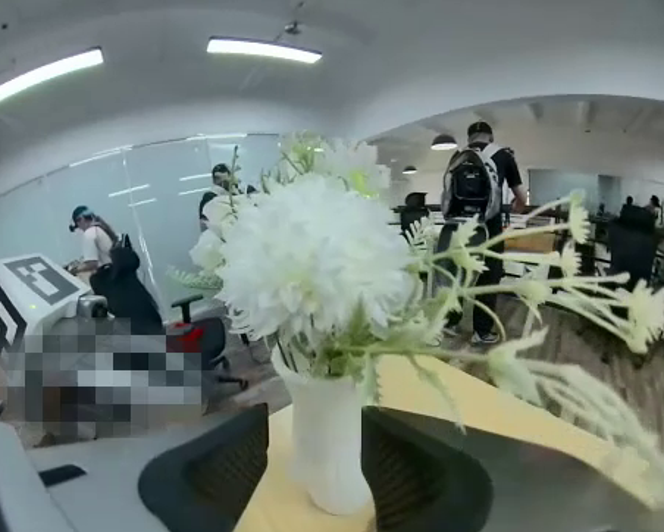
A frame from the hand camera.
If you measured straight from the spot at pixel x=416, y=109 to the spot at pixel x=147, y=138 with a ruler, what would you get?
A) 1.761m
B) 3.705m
B)
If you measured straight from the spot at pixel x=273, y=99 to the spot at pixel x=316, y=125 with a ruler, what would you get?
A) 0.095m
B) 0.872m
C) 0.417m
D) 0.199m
B)
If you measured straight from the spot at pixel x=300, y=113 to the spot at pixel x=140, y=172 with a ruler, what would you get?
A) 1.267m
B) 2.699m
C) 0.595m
B)
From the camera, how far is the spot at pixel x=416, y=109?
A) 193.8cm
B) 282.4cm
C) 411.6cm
B)
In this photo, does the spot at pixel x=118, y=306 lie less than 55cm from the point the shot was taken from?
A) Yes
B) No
B)
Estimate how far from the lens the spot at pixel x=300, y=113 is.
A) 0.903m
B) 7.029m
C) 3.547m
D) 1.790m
C)
